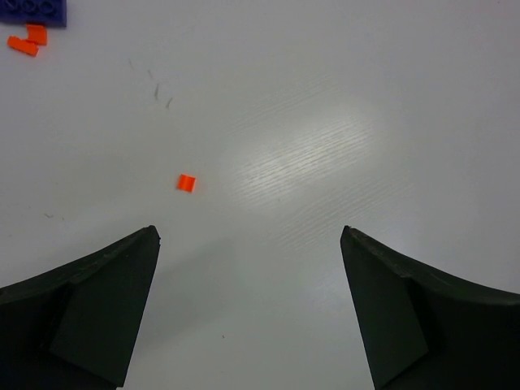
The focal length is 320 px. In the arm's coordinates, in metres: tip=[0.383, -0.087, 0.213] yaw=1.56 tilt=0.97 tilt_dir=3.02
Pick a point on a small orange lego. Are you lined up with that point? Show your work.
Small orange lego: at (187, 182)
Going straight down, the gripper lands at: (227, 229)
Gap right in the image ≈ -0.044 m
Gap up in the image ≈ 0.051 m
Image right, in the arm's axes = (cos(yaw), sin(yaw)) = (cos(1.56), sin(1.56)) = (0.011, 1.000)
Image up, in the arm's axes = (-sin(yaw), cos(yaw)) = (-1.000, 0.011)
Move = gap right × image right + gap up × image up = -0.044 × (0.011, 1.000) + 0.051 × (-1.000, 0.011) = (-0.051, -0.043) m
Target = tip + move = (0.383, -0.087) + (-0.051, -0.043) = (0.332, -0.130) m
Distance to move = √((-0.051)² + (-0.043)²) = 0.067 m
Lined up (within 0.02 m)? 0.067 ≥ 0.02, so no
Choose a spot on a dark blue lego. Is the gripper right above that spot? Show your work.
Dark blue lego: at (47, 12)
Going straight down, the gripper lands at: (227, 229)
Gap right in the image ≈ -0.181 m
Gap up in the image ≈ 0.218 m
Image right, in the arm's axes = (cos(yaw), sin(yaw)) = (cos(1.56), sin(1.56)) = (0.011, 1.000)
Image up, in the arm's axes = (-sin(yaw), cos(yaw)) = (-1.000, 0.011)
Move = gap right × image right + gap up × image up = -0.181 × (0.011, 1.000) + 0.218 × (-1.000, 0.011) = (-0.220, -0.179) m
Target = tip + move = (0.383, -0.087) + (-0.220, -0.179) = (0.163, -0.266) m
Distance to move = √((-0.220)² + (-0.179)²) = 0.284 m
Lined up (within 0.02 m)? 0.284 ≥ 0.02, so no
